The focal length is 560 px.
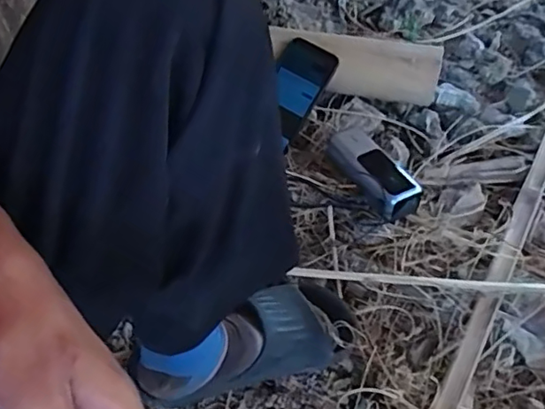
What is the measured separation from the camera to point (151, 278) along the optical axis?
1.379 ft

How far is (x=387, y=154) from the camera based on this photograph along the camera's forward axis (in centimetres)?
81.6

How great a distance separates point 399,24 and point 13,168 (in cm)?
84.9

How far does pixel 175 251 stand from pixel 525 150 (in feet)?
2.11

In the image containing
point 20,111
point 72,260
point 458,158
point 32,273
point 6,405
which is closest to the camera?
point 6,405

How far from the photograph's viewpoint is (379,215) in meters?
0.77

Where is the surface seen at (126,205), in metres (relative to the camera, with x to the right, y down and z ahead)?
(-0.096, 0.001, 0.363)

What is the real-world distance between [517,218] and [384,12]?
0.49 metres

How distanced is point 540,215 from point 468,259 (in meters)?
0.12

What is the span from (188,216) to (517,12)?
91.2 cm

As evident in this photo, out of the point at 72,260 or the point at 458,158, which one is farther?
the point at 458,158

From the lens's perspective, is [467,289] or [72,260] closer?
[72,260]

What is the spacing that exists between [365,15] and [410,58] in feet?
0.94

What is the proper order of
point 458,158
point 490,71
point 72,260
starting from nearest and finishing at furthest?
point 72,260 < point 458,158 < point 490,71

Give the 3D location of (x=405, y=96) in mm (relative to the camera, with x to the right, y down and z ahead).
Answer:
(198, -162, 856)

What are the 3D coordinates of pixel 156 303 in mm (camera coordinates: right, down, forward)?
(-94, 80, 450)

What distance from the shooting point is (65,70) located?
31.2cm

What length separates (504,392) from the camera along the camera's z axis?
2.106 feet

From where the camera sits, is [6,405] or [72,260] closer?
[6,405]

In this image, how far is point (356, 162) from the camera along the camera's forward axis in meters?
0.81

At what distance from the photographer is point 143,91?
0.32 meters

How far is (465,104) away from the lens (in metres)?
0.93

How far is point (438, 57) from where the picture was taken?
0.84 metres
